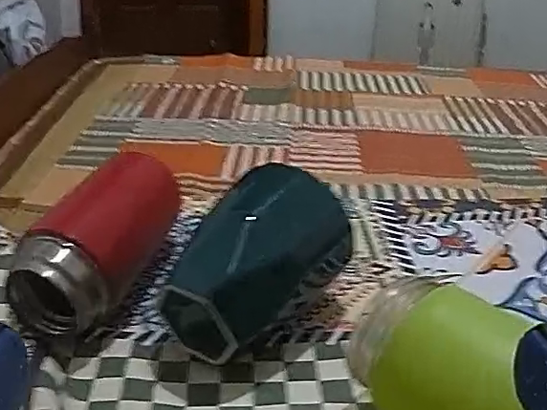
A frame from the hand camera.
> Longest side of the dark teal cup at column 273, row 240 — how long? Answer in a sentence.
Based on the photo, the length of the dark teal cup at column 273, row 240 is estimated at 4.0 inches.
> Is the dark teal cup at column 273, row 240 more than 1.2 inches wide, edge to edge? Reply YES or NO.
YES
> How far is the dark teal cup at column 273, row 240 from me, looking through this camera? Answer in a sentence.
The estimated depth of the dark teal cup at column 273, row 240 from the camera is 10.2 inches.
